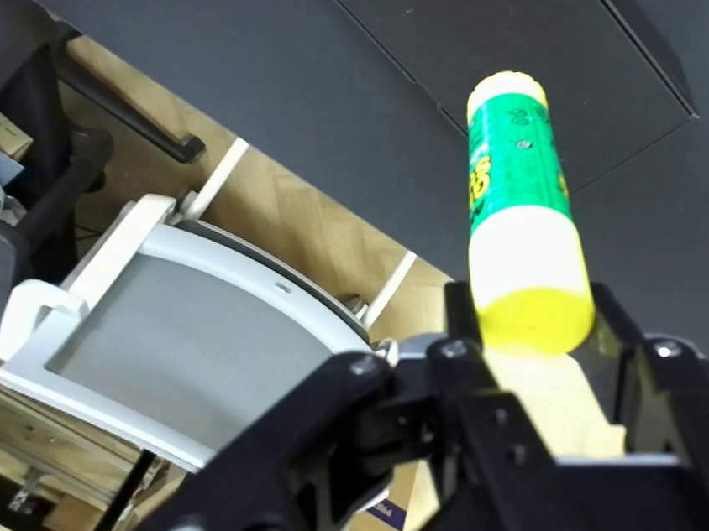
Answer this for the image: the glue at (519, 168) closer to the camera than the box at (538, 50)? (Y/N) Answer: Y
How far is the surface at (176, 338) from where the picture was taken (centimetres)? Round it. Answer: Approximately 88 centimetres
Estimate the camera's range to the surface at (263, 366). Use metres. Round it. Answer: Approximately 0.91 metres
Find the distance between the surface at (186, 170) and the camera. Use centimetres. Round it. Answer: Approximately 148 centimetres
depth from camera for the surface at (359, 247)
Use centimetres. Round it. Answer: Approximately 153 centimetres
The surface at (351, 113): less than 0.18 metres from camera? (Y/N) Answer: N
